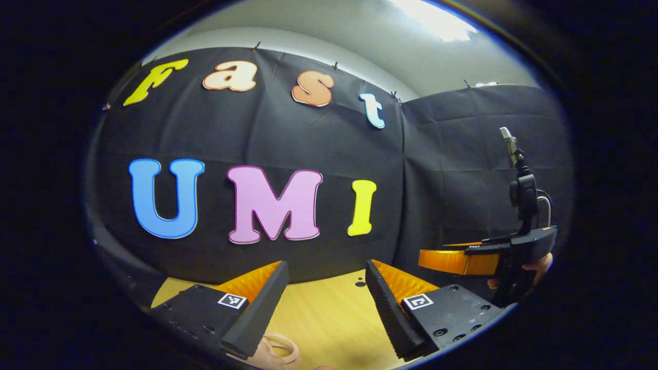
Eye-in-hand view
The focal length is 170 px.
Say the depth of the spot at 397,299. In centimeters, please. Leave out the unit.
7.6
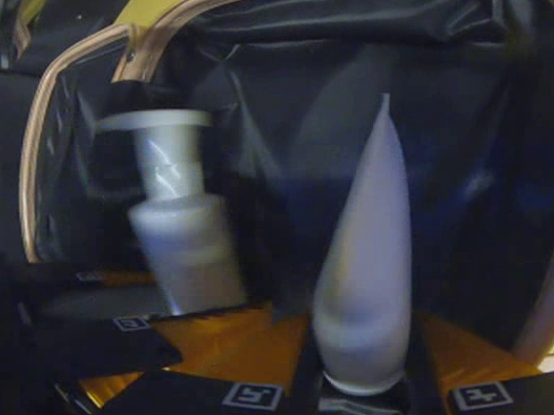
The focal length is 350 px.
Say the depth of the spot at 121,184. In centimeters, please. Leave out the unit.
18.7
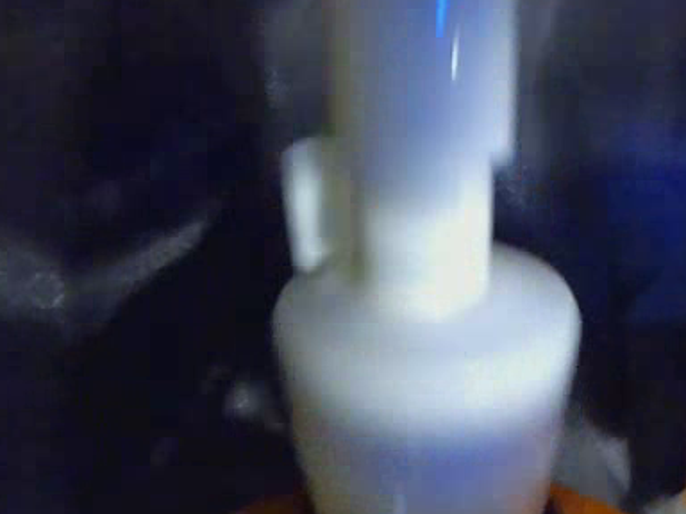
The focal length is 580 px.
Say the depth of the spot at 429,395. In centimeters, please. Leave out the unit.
6.8
